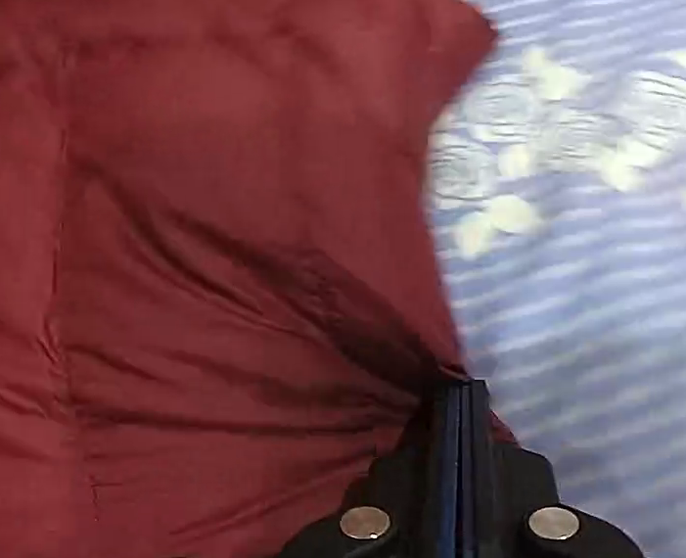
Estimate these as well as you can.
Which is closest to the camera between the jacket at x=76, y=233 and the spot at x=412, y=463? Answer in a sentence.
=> The spot at x=412, y=463 is nearer the lens.
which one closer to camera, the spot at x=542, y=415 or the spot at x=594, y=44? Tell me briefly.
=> the spot at x=542, y=415
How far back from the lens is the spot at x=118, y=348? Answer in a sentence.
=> The camera is 0.115 metres from the spot at x=118, y=348.
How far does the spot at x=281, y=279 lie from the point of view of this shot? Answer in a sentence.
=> The camera is 0.116 metres from the spot at x=281, y=279.
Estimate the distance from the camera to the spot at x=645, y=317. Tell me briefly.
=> 0.098 metres or so.
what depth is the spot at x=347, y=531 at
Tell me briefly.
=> About 0.076 metres.
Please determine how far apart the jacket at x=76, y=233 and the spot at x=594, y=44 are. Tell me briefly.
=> Around 0.128 metres, point to point.
